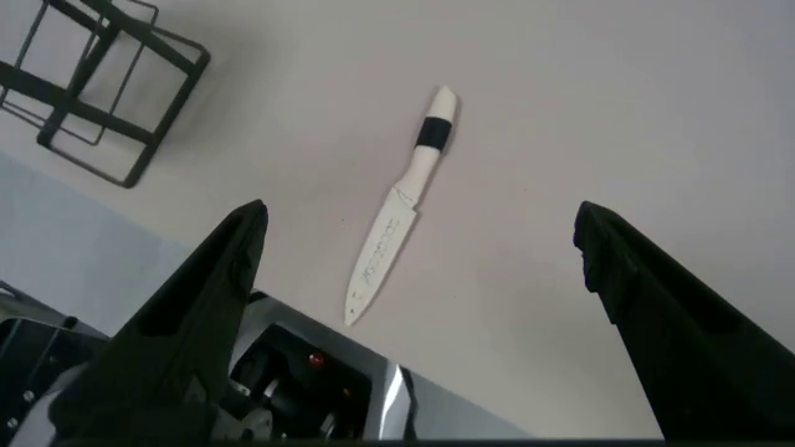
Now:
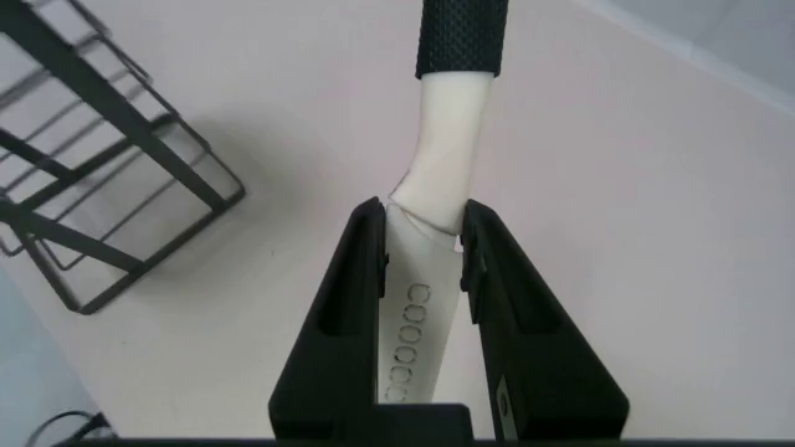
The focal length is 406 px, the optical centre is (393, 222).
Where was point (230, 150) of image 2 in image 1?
[182, 24]
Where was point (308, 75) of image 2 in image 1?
out of view
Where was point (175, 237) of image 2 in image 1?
[170, 107]
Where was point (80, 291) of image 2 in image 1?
[119, 175]
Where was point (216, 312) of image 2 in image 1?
[224, 147]
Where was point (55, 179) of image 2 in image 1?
[59, 105]
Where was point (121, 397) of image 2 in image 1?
[182, 233]
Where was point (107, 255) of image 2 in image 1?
[123, 131]
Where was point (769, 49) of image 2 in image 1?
out of view
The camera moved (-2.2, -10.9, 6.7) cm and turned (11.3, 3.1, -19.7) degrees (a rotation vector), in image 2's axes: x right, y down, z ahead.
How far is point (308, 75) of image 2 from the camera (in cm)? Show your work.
Match in image 1: out of view, so can't triangulate
Estimated depth ≈ 34.8 cm
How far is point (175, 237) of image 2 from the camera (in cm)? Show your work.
Match in image 1: (170, 107)
Lens distortion: small
With the camera's turn undone = (170, 107) rotated by (-11.3, -3.1, 19.7) degrees = (191, 117)
Disparity in y = 117 − 237 = -120 px
Pixels from centre = 117 − 222 = -105 px
Depth = (focal length × move down − pixels from centre × move ahead) / disparity = (406 × (-10.9) − (-105) × 6.7) / (-120) = (-4425.4 − (-703.5)) / (-120) = -3721.9 / (-120) = 31.0 cm
